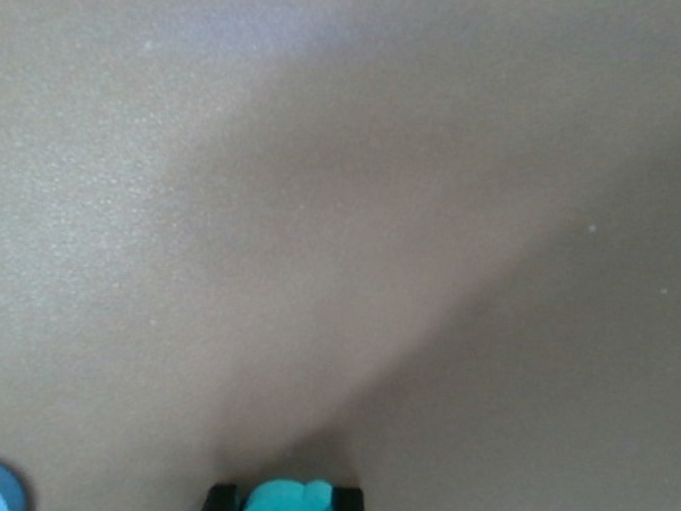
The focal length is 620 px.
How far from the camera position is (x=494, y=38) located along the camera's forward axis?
0.135m

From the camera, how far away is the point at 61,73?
135 mm

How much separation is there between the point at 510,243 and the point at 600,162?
0.087 feet

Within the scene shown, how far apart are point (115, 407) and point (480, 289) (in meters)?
0.093

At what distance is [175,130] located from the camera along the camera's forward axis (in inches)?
5.42

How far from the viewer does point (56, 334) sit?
14.5 cm

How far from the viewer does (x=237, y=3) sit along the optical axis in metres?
0.134

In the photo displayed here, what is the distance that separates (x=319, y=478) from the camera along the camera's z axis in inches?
5.95

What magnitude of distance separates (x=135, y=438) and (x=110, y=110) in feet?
0.258

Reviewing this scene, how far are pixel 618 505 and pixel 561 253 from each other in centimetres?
6.9

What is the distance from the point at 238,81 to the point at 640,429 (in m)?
0.127

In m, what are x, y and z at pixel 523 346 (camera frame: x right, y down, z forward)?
(0.044, 0.022, 0.146)

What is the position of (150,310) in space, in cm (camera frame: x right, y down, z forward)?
(-4.5, 1.3, 14.4)

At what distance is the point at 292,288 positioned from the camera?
14.3 cm

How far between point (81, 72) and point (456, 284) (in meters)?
0.096

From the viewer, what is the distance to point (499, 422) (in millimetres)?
149

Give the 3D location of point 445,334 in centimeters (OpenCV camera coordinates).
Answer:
(2.5, 1.9, 14.6)

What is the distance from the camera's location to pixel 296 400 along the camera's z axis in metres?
0.148
